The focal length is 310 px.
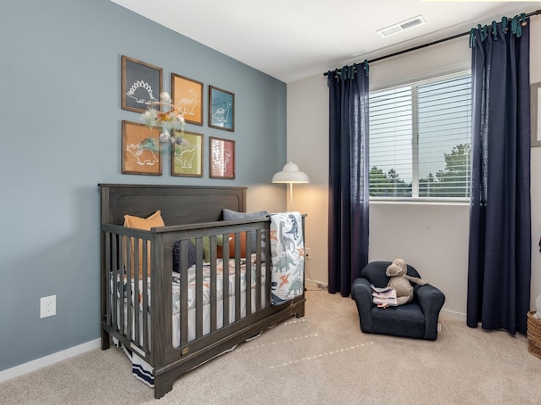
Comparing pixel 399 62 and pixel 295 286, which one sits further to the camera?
pixel 399 62

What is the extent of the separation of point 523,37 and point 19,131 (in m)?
3.35

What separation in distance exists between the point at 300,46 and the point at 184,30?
1.01m

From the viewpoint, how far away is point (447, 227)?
259cm

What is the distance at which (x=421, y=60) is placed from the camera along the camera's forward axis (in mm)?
2690

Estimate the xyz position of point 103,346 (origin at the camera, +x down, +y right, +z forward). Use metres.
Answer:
(0.96, -1.12, 2.08)

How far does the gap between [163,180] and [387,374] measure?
2.04 metres

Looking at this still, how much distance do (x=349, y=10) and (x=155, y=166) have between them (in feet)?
6.07

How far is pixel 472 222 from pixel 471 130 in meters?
0.71

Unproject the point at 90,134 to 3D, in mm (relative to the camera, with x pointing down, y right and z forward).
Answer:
(-451, -1186, 2036)

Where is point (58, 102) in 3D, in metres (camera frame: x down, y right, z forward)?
(-0.62, -1.30, 1.90)

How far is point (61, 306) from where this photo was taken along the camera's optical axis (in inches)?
76.4

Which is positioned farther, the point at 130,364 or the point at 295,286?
the point at 295,286

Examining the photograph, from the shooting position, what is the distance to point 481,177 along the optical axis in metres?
2.32

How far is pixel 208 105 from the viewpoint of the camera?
276 centimetres

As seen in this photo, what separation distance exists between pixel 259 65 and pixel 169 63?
1.05m

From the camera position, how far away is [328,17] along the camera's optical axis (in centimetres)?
229

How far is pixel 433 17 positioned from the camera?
2.27 meters

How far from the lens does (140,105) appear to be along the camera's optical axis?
2.28 metres

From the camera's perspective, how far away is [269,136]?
344 cm

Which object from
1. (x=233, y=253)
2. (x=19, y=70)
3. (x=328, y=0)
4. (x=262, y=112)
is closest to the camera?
(x=19, y=70)

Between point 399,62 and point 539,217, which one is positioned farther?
point 399,62

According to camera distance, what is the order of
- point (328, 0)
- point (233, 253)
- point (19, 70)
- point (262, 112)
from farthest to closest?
point (262, 112) > point (233, 253) > point (328, 0) > point (19, 70)
